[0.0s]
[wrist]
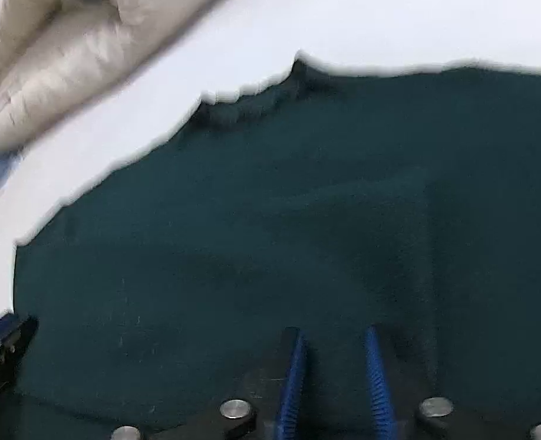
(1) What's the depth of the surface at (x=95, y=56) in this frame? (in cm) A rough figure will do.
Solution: It's about 50 cm away.
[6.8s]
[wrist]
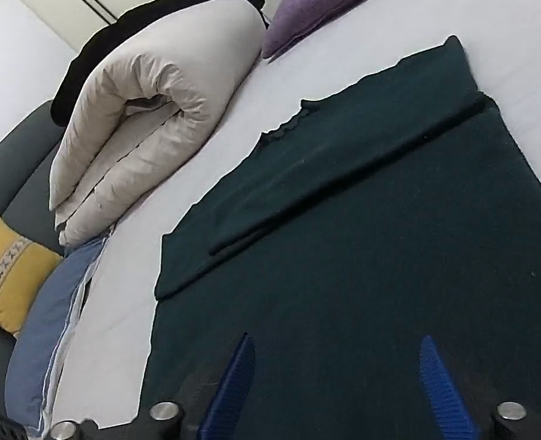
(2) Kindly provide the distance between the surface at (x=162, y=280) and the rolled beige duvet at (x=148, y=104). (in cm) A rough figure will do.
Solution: Just about 63 cm.
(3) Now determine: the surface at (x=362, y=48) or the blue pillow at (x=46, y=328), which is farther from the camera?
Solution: I think the blue pillow at (x=46, y=328).
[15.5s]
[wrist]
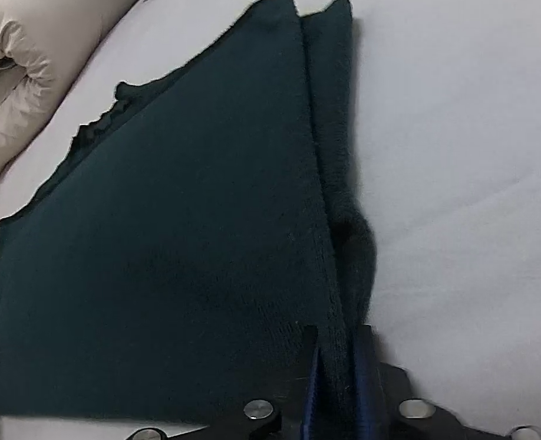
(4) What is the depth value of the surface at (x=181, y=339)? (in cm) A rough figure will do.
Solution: It's 17 cm away.
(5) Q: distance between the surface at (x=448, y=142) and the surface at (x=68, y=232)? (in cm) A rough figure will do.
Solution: Roughly 29 cm in a straight line.
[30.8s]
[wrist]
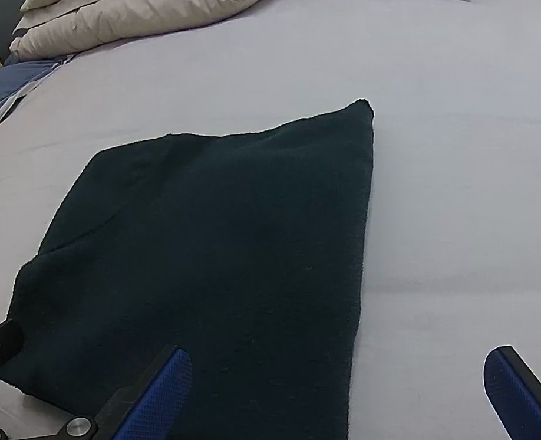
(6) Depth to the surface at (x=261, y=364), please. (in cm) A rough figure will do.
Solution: The camera is 19 cm from the surface at (x=261, y=364).
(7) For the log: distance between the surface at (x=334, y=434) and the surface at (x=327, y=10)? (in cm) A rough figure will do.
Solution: Straight line: 76 cm.
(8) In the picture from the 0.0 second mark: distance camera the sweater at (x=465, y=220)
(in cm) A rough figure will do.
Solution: 12 cm or so.
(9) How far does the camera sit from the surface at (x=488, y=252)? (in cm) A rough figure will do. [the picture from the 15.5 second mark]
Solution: 11 cm or so.
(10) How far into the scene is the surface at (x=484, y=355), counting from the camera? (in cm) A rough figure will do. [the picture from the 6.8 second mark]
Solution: Maybe 17 cm.
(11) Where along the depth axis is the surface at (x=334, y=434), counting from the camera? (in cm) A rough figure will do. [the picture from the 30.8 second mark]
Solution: Depth: 16 cm.
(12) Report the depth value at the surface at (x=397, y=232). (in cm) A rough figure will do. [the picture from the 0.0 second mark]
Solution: Approximately 14 cm.
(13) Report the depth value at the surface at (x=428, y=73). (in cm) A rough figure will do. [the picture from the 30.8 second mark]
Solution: Somewhere near 42 cm.
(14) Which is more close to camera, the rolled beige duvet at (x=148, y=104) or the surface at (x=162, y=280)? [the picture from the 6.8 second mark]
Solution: It looks like the surface at (x=162, y=280) is nearer.
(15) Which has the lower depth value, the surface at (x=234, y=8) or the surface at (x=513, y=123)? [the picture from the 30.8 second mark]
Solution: Going with the surface at (x=513, y=123).
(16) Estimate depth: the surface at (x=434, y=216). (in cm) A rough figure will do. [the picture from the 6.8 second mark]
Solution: I'd say 26 cm.
